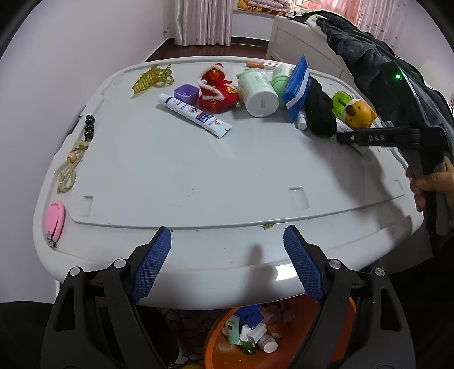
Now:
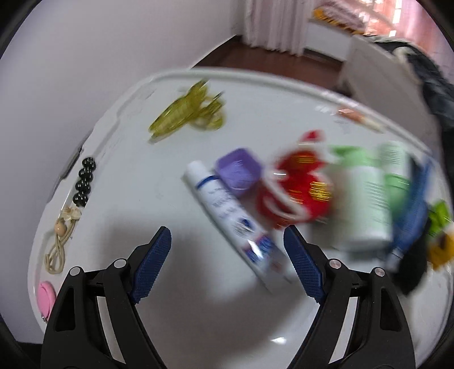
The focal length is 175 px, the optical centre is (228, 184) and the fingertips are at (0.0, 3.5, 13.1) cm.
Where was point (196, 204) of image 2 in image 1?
[166, 112]
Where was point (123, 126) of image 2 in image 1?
[108, 98]
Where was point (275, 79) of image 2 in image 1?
[206, 57]
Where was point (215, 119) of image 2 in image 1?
[168, 80]
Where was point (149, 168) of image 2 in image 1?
[134, 108]
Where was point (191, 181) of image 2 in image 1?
[162, 101]
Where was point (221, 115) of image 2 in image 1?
[172, 77]
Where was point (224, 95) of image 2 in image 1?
[171, 67]
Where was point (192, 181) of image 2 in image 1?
[162, 101]
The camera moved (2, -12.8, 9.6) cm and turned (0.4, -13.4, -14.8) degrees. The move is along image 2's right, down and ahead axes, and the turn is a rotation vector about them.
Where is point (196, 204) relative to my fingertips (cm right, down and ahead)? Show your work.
In image 1: (166, 112)
Lens distortion: too large to triangulate
Depth ≈ 13.8 cm
Right of the camera = (x - centre x) × depth / focal length = (196 - 228) × 13.8 / 175 = -2.5 cm
Down from the camera = (y - centre y) × depth / focal length = (204 - 184) × 13.8 / 175 = 1.6 cm
From the fingertips = (right, down, depth) - fingertips = (-2.5, 1.6, 13.8) - (0.0, 3.5, 13.1) = (-2.5, -1.9, 0.7) cm
Is that point where the fingertips would close? maybe
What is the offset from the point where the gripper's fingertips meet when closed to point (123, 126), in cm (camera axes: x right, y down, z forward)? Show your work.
In image 1: (108, 98)
Lens distortion: too large to triangulate
Depth ≈ 18.6 cm
Right of the camera ≈ -13.4 cm
Down from the camera ≈ -7.5 cm
From the fingertips = (right, down, depth) - fingertips = (-13.4, -7.5, 18.6) - (0.0, 3.5, 13.1) = (-13.4, -11.0, 5.5) cm
Is that point where the fingertips would close? no
